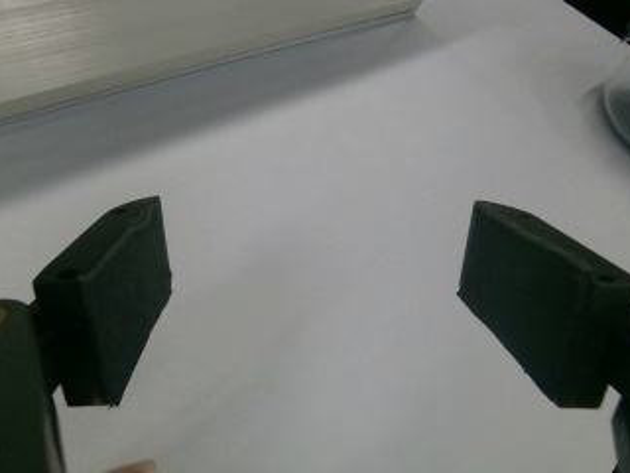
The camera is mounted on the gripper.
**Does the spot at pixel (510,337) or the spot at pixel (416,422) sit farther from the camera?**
the spot at pixel (416,422)

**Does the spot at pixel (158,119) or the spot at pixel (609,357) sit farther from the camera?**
the spot at pixel (158,119)

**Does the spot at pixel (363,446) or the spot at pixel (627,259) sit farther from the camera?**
the spot at pixel (627,259)

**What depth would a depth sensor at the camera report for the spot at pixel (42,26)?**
0.236m

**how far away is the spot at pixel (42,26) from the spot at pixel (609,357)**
0.298m

